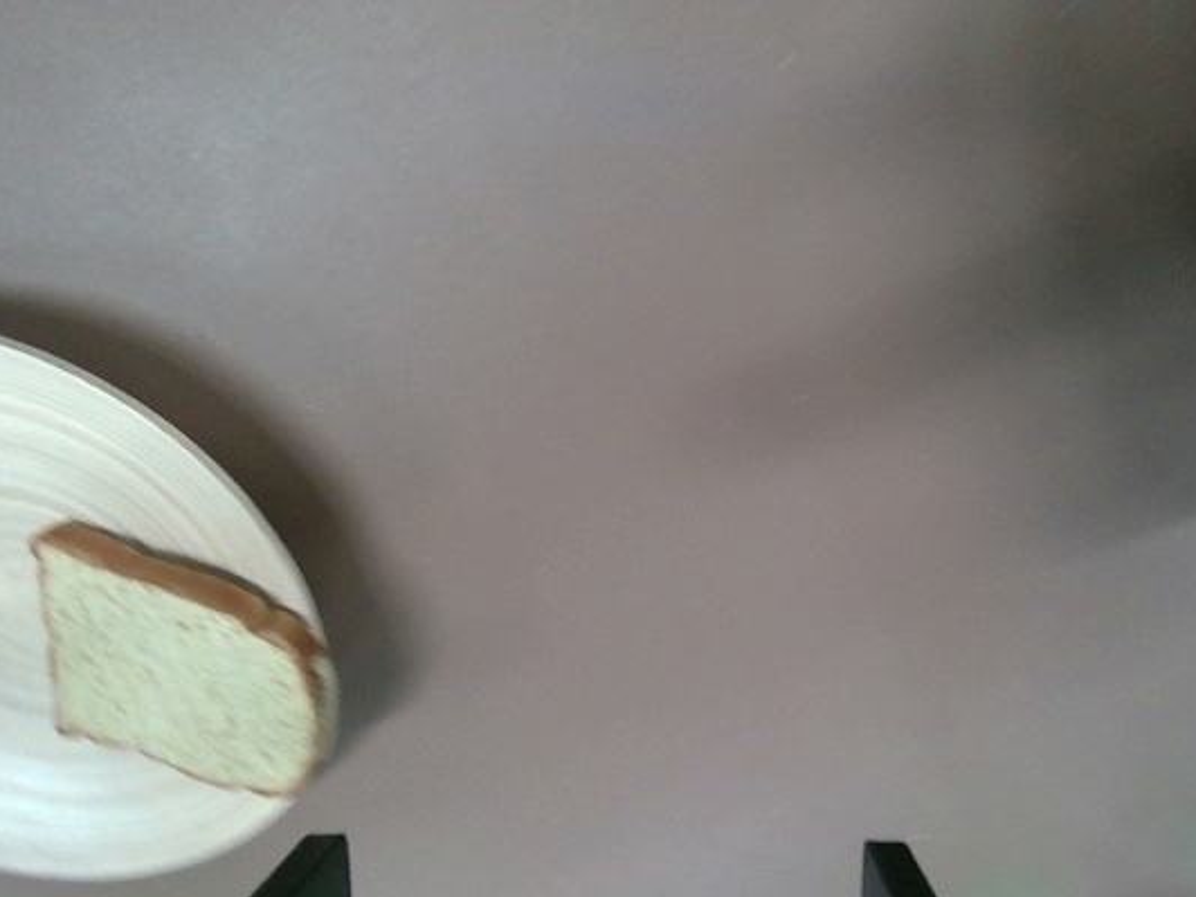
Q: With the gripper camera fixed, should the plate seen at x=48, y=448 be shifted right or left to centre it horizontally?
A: Right
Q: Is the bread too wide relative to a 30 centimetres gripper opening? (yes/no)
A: No
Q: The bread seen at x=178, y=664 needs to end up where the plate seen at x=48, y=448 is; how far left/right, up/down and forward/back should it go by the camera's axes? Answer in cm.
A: Left 3.4 centimetres, up 9.7 centimetres, back 3.8 centimetres
